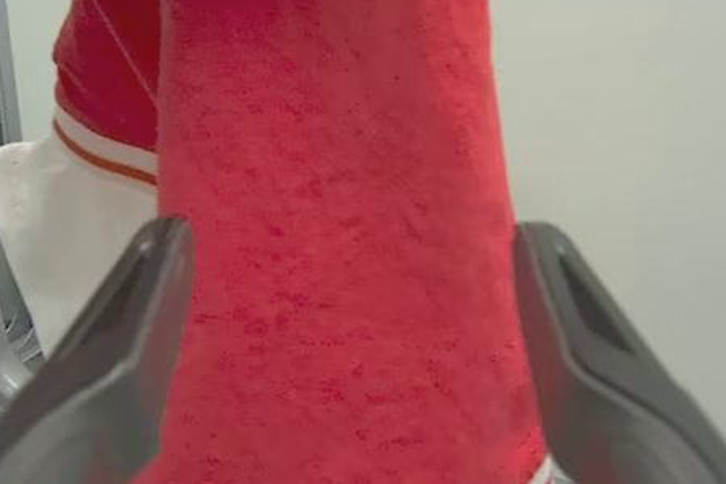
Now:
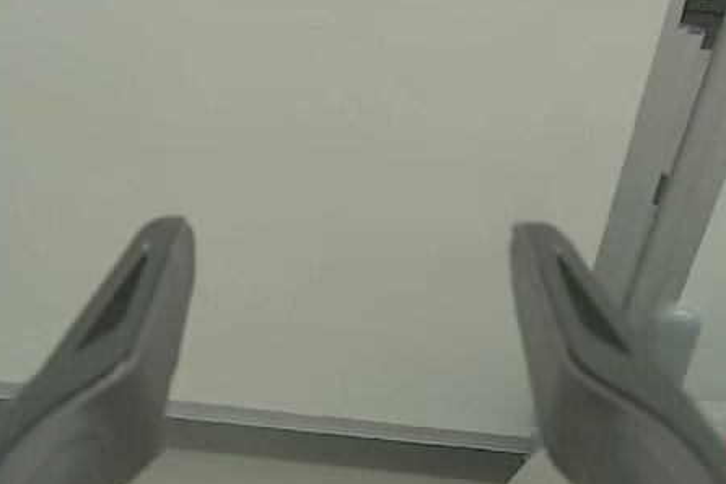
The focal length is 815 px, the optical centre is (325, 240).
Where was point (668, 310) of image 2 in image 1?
out of view
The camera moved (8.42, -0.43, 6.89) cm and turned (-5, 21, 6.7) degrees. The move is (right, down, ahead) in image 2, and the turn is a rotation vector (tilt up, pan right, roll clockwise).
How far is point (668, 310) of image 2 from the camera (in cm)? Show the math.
In image 1: out of view, so can't triangulate
Depth by eye ≈ 65.1 cm
